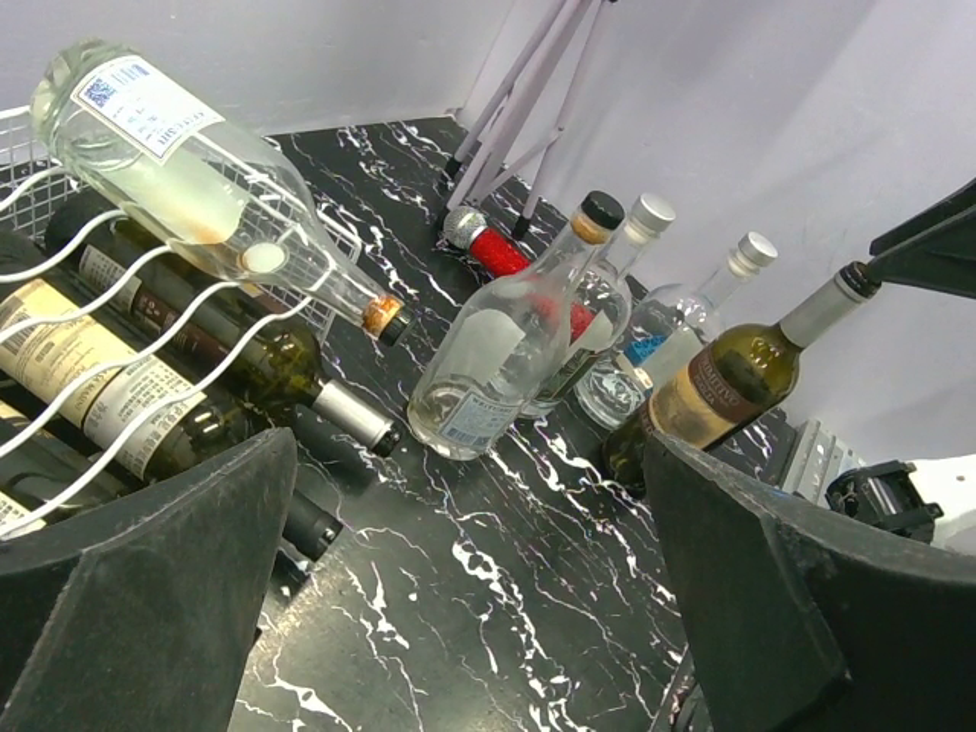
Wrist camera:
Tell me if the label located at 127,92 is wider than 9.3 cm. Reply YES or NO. NO.
